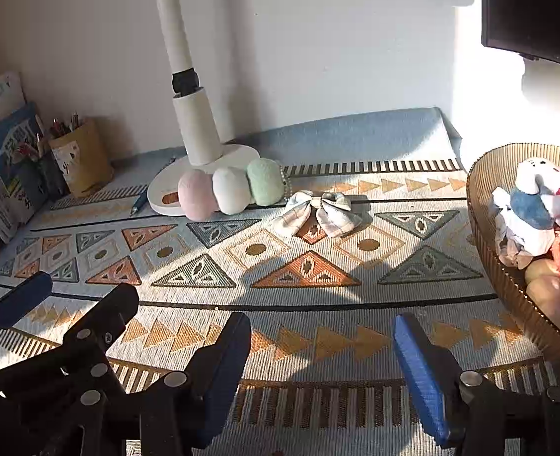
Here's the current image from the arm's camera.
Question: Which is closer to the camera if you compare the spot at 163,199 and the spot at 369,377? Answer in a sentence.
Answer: Of the spot at 163,199 and the spot at 369,377, the lower depth value goes to the spot at 369,377.

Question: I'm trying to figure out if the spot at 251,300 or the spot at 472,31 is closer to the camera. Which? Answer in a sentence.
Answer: Checking the spot at 251,300 against the spot at 472,31, the one with less depth is the spot at 251,300.

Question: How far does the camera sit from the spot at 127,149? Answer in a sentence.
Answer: The depth of the spot at 127,149 is 0.501 metres.

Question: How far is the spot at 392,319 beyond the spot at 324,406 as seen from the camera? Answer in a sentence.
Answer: The range offset of the spot at 392,319 beyond the spot at 324,406 is 0.037 metres.

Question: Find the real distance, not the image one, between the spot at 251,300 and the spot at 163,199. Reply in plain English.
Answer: Straight-line distance, the spot at 251,300 to the spot at 163,199: 0.154 metres.

